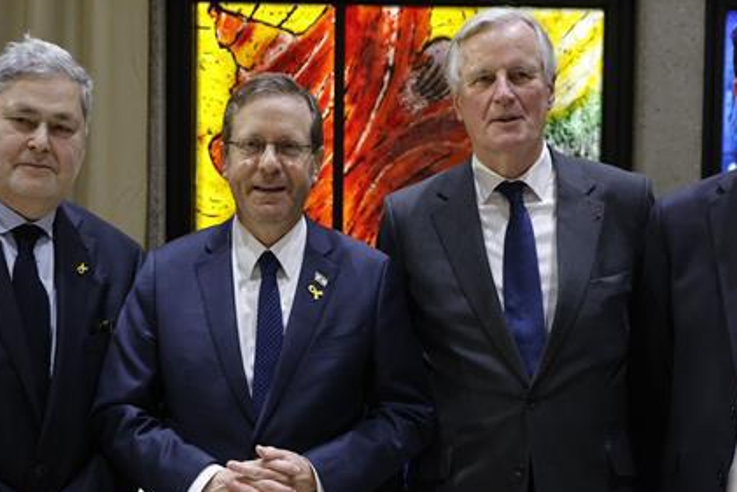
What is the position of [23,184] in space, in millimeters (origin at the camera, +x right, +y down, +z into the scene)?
(-606, -107, 2170)

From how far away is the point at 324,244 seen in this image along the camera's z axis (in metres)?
2.29

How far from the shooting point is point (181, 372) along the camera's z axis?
7.10 ft

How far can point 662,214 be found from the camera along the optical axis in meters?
2.21

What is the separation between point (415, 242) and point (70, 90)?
686 mm

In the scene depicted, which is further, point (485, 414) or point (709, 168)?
point (709, 168)

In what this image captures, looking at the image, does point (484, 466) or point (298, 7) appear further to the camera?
point (298, 7)

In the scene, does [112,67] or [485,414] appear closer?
[485,414]

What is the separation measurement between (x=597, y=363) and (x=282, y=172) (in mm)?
662

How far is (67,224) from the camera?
2281 mm

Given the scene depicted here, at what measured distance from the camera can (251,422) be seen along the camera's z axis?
2.13m

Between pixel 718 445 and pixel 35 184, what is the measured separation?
126 centimetres

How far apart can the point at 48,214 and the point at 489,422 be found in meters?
0.89

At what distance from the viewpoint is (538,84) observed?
2.27 meters

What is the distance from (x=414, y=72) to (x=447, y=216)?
8.88 feet

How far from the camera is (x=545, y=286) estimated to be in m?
2.23

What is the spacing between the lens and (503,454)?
215 centimetres

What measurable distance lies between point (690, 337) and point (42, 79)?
1.22 metres

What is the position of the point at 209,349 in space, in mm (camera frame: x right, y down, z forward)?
(-282, 183, 2162)

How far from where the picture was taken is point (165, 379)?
219cm

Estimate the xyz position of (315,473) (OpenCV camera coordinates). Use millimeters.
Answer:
(-89, 386, 2057)
